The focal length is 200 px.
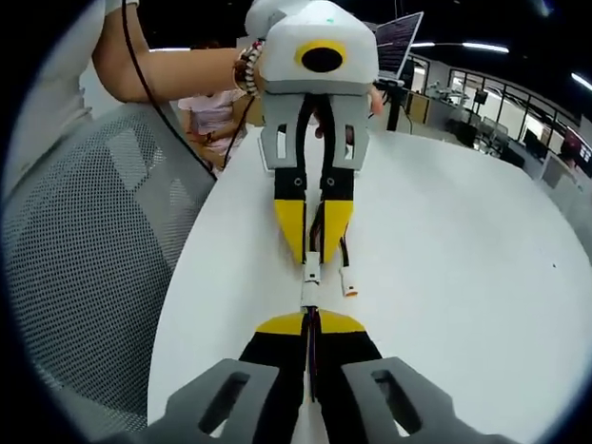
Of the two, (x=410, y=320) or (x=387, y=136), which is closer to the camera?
(x=410, y=320)

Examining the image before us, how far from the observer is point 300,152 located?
139 mm

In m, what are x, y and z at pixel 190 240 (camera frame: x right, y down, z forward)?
(-0.116, 0.019, 0.199)

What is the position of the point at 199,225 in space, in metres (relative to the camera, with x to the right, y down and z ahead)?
(-0.112, 0.004, 0.215)

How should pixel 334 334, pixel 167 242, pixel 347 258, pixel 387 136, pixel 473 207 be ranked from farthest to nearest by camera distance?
pixel 387 136 > pixel 473 207 > pixel 167 242 > pixel 347 258 > pixel 334 334

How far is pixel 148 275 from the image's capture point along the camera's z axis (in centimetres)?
17.5

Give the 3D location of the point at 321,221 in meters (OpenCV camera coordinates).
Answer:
(0.018, -0.001, 0.140)

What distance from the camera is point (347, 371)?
0.050 meters

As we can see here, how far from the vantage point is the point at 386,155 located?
0.352 metres

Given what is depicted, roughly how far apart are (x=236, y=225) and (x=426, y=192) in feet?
0.894

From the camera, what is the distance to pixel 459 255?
17.0cm

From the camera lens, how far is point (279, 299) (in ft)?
0.497

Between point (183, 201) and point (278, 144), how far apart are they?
17.6 centimetres

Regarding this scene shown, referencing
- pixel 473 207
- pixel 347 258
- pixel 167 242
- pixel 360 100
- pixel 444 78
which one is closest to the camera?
pixel 360 100

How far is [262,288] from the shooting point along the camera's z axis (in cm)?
15.8

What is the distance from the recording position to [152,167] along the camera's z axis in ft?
0.662

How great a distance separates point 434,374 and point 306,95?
232 millimetres

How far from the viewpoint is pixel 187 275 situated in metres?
0.167

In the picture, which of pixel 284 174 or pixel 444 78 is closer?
pixel 284 174

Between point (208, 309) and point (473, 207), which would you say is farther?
point (473, 207)

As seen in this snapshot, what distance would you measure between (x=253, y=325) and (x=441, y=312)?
157mm

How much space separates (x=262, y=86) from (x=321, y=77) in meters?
0.088

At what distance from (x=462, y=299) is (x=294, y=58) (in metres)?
0.235
